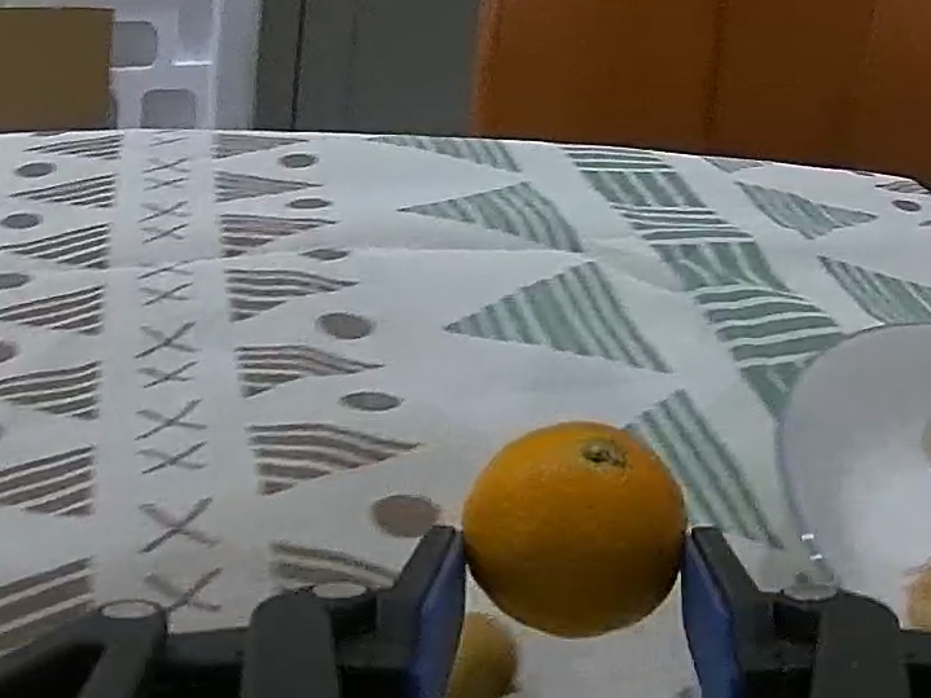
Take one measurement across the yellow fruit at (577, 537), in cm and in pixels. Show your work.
True span ≈ 3.2 cm
Endpoints: (557, 426), (595, 634)
Apparent span = √((595 - 557)² + (634 - 426)²) = 211 px
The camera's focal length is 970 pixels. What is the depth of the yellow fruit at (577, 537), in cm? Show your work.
Depth = focal length × true span / apparent span = 970 × 3.2 / 211 = 14.7 cm
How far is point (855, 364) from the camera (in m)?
0.31
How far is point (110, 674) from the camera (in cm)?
7.8
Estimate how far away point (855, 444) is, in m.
0.29
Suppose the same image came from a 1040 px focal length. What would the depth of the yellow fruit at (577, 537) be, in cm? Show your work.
Depth = focal length × true span / apparent span = 1040 × 3.2 / 211 = 15.8 cm
